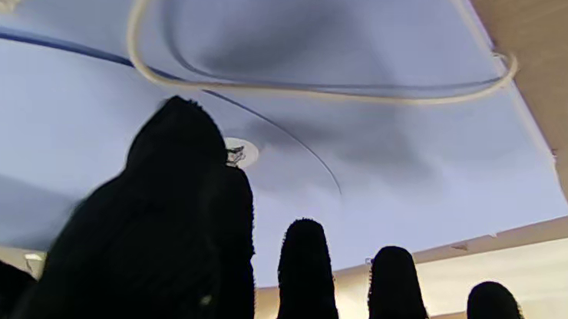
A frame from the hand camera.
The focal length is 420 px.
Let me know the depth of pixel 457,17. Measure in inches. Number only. 5.0
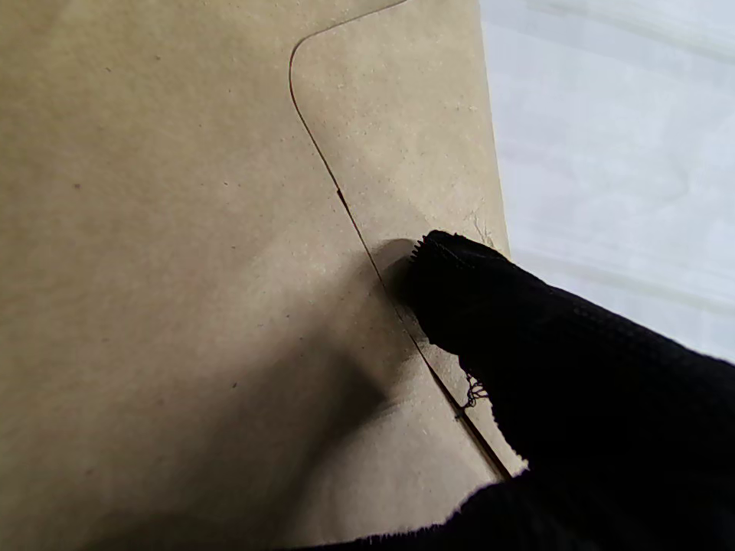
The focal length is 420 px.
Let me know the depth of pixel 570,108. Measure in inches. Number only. 20.9
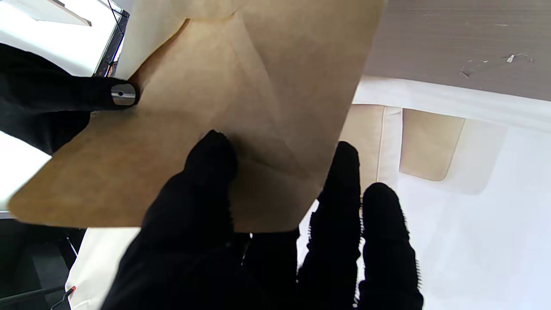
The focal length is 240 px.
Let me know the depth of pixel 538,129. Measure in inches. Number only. 12.7
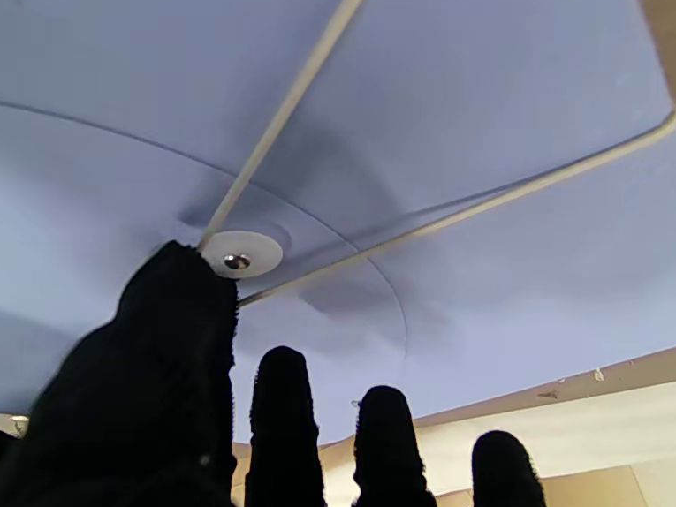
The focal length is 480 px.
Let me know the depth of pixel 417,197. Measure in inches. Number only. 4.6
